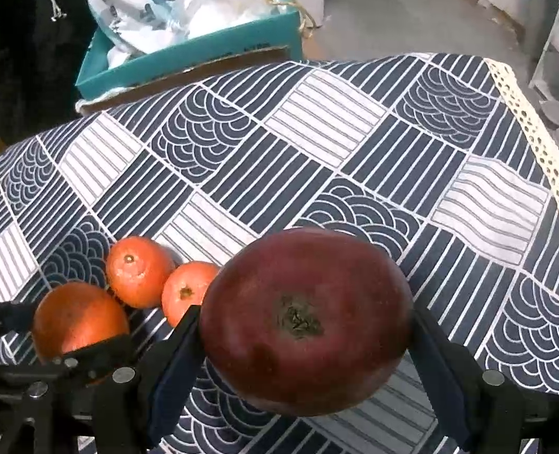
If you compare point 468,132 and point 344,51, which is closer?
point 468,132

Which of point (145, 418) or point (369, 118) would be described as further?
point (369, 118)

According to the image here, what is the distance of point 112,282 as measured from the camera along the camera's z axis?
17.8 centimetres

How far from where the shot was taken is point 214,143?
0.819ft

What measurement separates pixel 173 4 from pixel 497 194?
524 millimetres

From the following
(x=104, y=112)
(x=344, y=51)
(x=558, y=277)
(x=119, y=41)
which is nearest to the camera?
(x=558, y=277)

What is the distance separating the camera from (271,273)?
0.319 feet

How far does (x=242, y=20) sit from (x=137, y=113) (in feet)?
0.85

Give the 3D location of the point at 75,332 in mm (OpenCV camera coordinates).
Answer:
(-116, 58, 147)

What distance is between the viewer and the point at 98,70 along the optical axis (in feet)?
1.45

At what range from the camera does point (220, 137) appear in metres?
0.25

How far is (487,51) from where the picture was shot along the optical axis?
34.65 inches

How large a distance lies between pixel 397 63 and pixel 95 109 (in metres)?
0.43

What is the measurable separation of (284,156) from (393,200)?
3.41 inches

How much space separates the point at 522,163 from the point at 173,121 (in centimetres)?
28.4

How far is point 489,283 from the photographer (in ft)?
0.54

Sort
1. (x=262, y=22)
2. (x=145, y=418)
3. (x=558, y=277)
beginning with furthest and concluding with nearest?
(x=262, y=22)
(x=558, y=277)
(x=145, y=418)

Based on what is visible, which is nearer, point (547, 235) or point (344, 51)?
point (547, 235)

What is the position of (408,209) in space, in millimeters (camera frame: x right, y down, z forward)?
(86, -12, 203)

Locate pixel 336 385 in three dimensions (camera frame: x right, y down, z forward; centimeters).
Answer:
(1.6, 4.8, 8.8)

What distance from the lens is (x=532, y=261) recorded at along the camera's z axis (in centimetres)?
15.7

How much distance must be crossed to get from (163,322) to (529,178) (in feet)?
0.90

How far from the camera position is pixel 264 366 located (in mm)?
89
